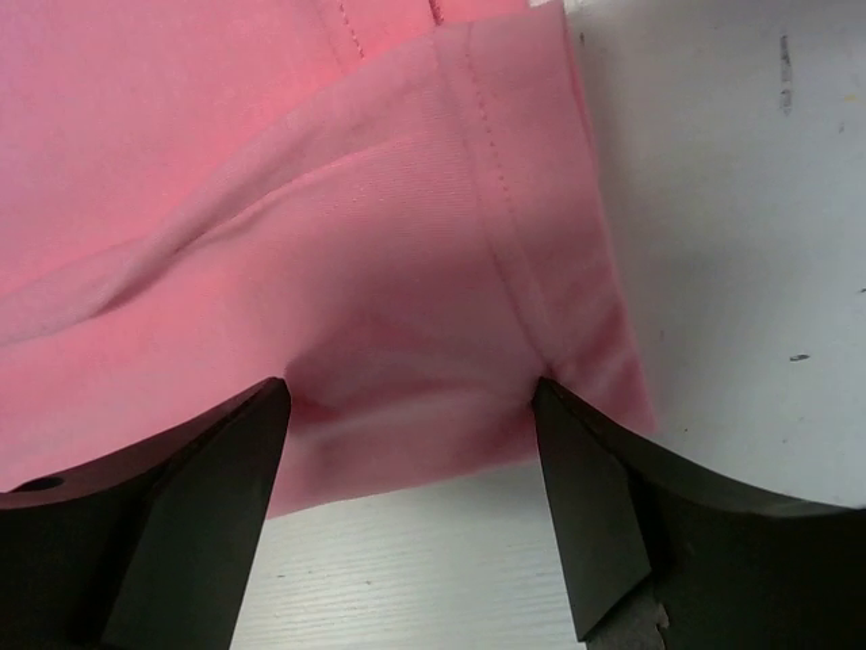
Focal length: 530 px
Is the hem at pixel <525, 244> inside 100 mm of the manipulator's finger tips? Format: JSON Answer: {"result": true}
